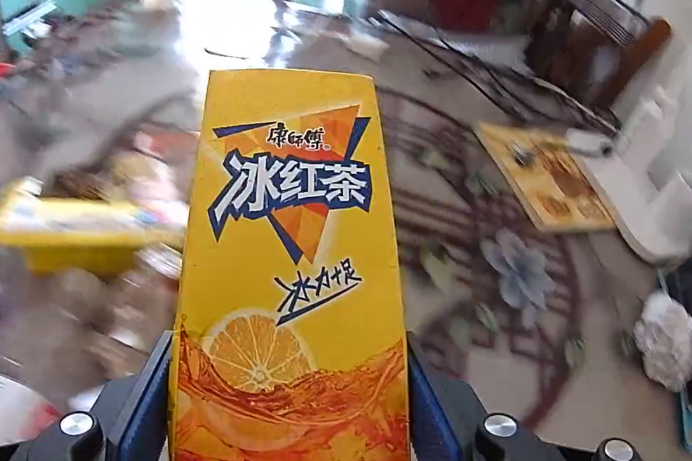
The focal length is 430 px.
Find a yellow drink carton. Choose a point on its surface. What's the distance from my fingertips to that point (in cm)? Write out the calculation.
Where the fingertips would meet: pixel (290, 354), depth ≈ 12.9 cm
Yellow drink carton: pixel (287, 377), depth ≈ 9.5 cm
Ahead = object depth - fingertip depth = 9.5 - 12.9 = -3.4 cm
Right of the fingertips ≈ -0.1 cm
Down from the fingertips ≈ -0.4 cm
Total distance = sqrt(ahead^2 + right^2 + down^2) = sqrt((-3.4)^2 + (-0.1)^2 + (-0.4)^2) = 3.4 cm
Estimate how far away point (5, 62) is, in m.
1.482
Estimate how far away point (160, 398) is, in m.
0.090
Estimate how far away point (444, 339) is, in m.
0.272
